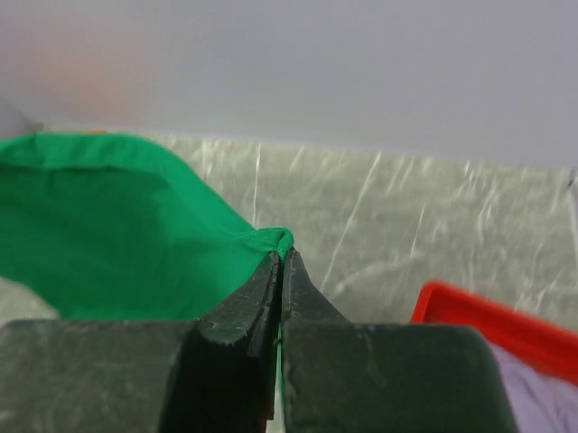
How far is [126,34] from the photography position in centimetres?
54.6

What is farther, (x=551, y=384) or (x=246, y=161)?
(x=246, y=161)

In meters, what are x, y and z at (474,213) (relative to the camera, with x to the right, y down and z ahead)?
(0.310, -0.003, 0.614)

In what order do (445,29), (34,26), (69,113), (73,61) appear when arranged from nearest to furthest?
1. (445,29)
2. (34,26)
3. (73,61)
4. (69,113)

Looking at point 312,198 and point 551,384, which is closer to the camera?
point 551,384

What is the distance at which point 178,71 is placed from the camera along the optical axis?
1.969 feet

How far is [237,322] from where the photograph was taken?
3.03 inches

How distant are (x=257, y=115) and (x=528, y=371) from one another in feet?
1.913

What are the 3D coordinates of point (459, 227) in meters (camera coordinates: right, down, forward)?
(0.279, 0.022, 0.606)

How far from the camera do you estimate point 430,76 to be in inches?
20.03

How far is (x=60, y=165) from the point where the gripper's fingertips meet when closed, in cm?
16.8

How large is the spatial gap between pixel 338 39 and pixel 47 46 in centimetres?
50.4

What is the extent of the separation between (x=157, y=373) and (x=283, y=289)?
7.5cm

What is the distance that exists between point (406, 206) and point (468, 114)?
17.9 cm

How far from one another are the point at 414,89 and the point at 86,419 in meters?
0.583

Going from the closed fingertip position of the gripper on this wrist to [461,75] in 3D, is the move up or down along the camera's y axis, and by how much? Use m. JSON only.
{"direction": "up", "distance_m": 0.215}

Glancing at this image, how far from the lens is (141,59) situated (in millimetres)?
590

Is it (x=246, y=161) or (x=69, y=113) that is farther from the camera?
(x=69, y=113)

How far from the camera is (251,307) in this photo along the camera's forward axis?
0.286 feet

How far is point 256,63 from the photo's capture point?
0.549m

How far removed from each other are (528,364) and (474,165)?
0.341 m

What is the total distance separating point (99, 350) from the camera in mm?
32

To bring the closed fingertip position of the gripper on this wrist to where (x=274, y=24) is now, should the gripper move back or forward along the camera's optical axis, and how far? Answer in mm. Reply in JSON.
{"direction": "forward", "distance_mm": 331}

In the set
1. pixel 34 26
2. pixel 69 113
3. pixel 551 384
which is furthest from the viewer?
pixel 69 113

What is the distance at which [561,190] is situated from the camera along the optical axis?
613 millimetres

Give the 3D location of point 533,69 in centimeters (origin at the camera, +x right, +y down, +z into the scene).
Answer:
(31.3, -19.3, 46.5)

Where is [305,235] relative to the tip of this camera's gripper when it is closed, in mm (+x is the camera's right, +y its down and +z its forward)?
(22, 19, 484)
